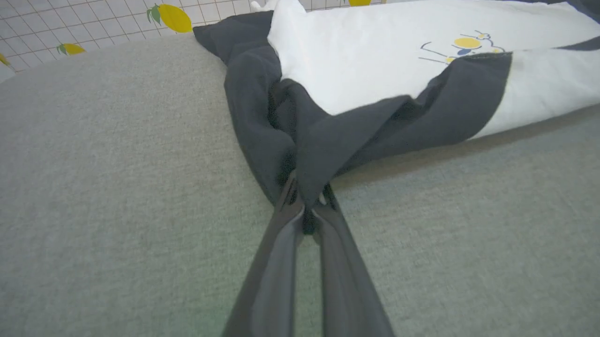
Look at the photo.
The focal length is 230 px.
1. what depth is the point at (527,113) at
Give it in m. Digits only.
0.145
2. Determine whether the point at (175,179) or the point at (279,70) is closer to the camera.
point at (175,179)
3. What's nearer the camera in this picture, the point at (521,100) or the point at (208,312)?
point at (208,312)
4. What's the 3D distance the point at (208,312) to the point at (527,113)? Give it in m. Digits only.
0.226
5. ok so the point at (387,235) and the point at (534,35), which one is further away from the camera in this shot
point at (534,35)
